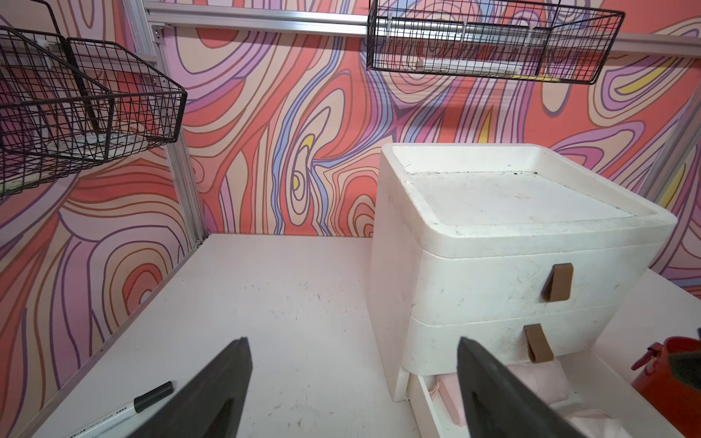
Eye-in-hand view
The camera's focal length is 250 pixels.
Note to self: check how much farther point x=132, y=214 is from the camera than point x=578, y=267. By about 249 mm.
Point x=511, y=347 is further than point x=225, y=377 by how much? My estimate is 190 mm.
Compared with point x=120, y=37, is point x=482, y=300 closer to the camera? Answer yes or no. yes
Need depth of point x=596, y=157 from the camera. Close to 631 mm.
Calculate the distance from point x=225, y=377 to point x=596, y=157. About 889 mm apart.
